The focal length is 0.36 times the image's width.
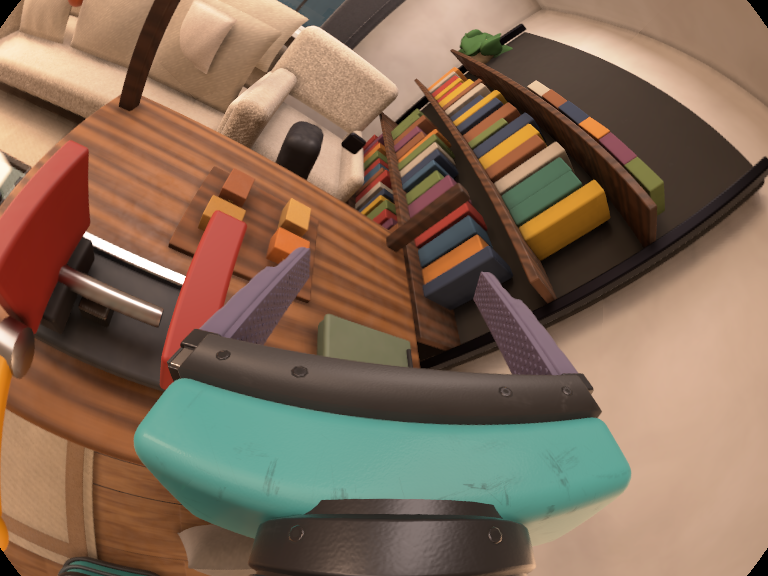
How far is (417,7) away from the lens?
1.48 meters

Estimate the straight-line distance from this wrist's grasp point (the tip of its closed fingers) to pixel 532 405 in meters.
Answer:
0.15

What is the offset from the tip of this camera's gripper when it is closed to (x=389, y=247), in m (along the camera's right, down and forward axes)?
(0.011, -0.127, 0.735)

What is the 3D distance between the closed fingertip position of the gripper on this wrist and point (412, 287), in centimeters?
74.6

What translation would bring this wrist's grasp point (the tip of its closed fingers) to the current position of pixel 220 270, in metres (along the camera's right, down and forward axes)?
(-0.167, -0.007, 0.032)

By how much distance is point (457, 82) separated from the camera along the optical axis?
4.368 feet

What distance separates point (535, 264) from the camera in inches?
27.23

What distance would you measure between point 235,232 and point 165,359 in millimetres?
156

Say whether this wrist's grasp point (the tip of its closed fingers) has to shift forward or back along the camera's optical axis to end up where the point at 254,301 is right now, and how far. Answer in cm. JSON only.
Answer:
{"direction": "back", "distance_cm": 8.6}

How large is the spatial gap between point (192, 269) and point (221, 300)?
0.04 m

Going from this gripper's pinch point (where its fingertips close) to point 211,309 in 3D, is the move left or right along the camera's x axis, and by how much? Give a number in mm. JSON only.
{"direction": "left", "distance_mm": 162}

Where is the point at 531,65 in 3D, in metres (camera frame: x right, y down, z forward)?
(0.901, -1.359, 1.154)

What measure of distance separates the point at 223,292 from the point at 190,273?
1.47 inches

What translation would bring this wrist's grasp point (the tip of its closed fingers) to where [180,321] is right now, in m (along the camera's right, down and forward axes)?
(-0.179, 0.039, -0.018)

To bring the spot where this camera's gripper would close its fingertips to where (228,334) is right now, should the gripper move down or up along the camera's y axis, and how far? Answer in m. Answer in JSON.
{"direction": "down", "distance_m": 0.028}

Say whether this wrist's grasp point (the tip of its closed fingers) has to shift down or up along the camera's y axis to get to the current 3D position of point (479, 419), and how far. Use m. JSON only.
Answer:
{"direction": "down", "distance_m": 0.044}

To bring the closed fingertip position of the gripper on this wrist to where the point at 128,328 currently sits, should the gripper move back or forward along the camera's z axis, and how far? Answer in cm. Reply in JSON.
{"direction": "forward", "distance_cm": 6.6}

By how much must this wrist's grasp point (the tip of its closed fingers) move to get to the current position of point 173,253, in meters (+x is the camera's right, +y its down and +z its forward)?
(-0.393, -0.053, 0.200)

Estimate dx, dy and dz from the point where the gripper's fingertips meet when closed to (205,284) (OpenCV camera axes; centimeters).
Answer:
(-17.3, 0.7, 1.4)

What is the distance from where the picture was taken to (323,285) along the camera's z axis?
65.2cm
